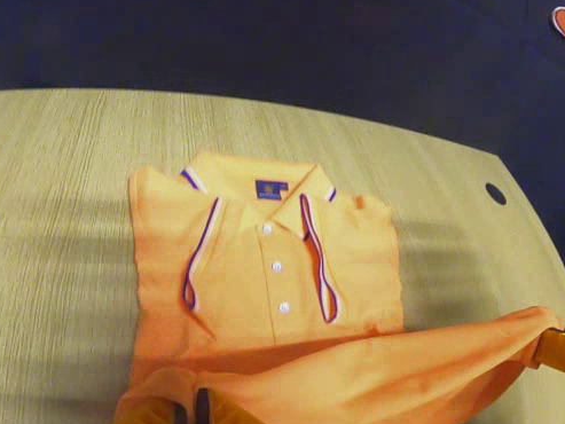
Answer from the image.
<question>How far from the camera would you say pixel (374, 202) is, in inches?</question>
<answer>18.3</answer>
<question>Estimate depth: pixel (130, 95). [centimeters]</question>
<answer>49.9</answer>
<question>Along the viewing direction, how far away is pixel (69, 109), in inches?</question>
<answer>17.6</answer>
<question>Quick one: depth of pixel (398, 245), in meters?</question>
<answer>0.448</answer>
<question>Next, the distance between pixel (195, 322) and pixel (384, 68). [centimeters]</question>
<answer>49.6</answer>
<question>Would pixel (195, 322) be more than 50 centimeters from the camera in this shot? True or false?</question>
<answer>false</answer>
